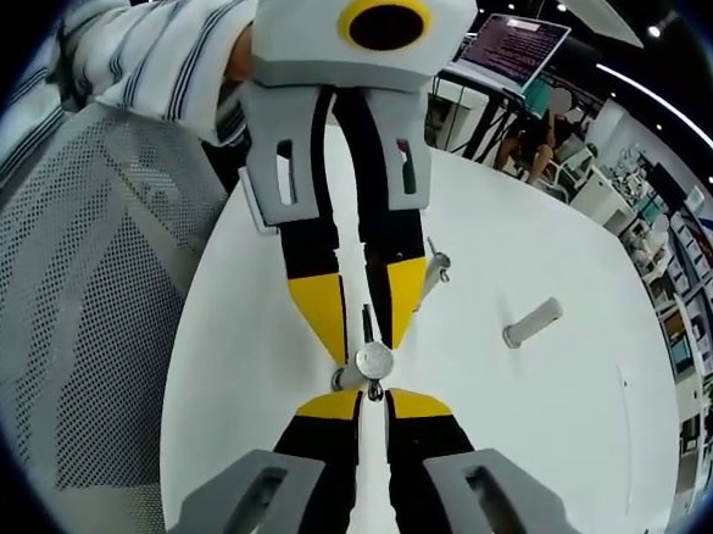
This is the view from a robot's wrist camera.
[INFO] larger camera distance the point at <166, 193> or the thin cotter pin at <371, 391>: The point at <166, 193>.
[INFO] depth reading for the spare cotter pin at <444, 276>: 16.8 centimetres.
[INFO] range to the point at <250, 245>: 22.0 centimetres.
[INFO] the point at <329, 153> distance from lens: 34.7 centimetres.
[INFO] the point at <177, 195>-the point at <354, 209> closer to camera: The point at <177, 195>.
[INFO] the point at <384, 495> camera distance: 12.0 centimetres.
[INFO] estimated depth of the point at <572, 283>: 30.7 centimetres.
